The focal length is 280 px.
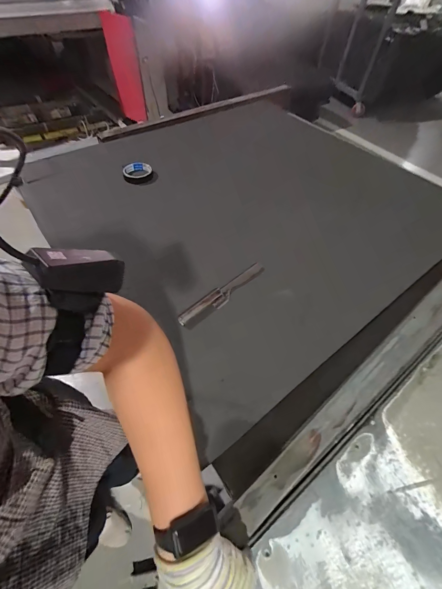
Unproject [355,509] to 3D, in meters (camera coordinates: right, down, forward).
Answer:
(0.205, 0.327, 0.424)

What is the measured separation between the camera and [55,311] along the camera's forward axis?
21.0 cm

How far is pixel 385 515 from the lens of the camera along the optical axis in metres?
0.420

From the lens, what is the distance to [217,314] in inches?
21.60

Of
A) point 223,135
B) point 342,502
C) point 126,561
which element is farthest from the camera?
point 223,135

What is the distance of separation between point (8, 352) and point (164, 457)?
0.167 meters

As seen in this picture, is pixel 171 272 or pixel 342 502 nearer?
pixel 342 502

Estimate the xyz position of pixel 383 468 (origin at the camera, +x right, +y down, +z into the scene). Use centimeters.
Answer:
(26.6, 28.4, 45.7)

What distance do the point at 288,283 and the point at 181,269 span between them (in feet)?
0.770

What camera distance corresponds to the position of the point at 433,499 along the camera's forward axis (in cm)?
43.6

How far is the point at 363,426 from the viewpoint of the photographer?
494 mm

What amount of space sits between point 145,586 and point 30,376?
123.4 cm

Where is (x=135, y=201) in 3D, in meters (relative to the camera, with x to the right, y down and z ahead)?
(-0.331, -0.363, 1.083)

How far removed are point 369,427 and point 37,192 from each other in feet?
3.598

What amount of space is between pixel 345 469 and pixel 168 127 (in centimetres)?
115.1

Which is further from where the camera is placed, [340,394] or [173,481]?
[340,394]

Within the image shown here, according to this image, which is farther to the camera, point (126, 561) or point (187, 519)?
point (126, 561)

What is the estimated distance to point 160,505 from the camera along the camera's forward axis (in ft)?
0.847

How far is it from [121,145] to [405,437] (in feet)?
3.753

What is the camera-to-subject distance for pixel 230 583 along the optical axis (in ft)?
0.895

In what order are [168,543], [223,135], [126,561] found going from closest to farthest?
[168,543] → [126,561] → [223,135]

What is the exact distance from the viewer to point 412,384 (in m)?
0.544

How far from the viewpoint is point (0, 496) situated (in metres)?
0.363
